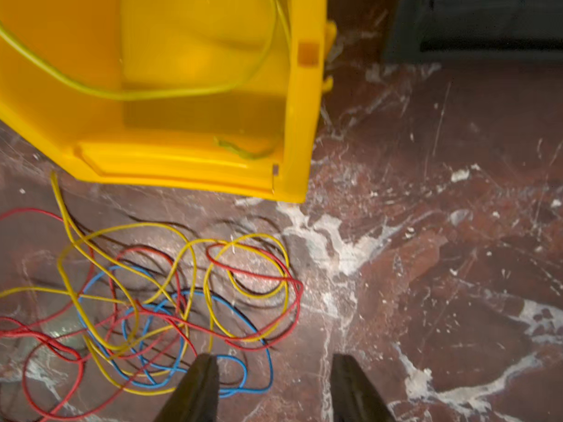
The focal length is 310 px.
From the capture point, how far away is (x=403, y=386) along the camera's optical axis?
0.699 feet

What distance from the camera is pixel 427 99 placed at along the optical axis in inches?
6.39

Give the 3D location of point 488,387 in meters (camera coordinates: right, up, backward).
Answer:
(0.131, -0.104, -0.207)

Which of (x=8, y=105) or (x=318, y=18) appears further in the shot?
(x=8, y=105)

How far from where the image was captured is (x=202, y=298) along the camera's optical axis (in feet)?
0.69

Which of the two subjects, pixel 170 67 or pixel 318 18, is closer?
pixel 318 18

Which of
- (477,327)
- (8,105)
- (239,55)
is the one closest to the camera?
(8,105)

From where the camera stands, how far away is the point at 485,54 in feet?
0.41

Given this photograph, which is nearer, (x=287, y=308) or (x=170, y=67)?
(x=170, y=67)

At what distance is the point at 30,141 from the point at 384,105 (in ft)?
0.56

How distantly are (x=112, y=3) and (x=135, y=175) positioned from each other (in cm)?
8.8

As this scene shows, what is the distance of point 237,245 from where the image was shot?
0.19m

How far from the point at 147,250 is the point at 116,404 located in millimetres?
125

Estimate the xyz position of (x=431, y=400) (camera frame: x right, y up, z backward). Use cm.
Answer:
(9.8, -11.5, -21.4)

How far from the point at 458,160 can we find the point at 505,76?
44 millimetres

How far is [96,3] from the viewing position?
0.15 meters

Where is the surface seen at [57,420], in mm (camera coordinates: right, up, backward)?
(-179, -155, -252)

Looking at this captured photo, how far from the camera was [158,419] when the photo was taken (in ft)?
0.23

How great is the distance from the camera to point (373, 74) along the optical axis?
0.528 ft

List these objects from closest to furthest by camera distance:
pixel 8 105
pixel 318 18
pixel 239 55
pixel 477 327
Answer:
pixel 318 18 < pixel 8 105 < pixel 239 55 < pixel 477 327

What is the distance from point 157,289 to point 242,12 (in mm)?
168

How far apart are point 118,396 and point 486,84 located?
0.31 meters

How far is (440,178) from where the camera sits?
6.83 inches
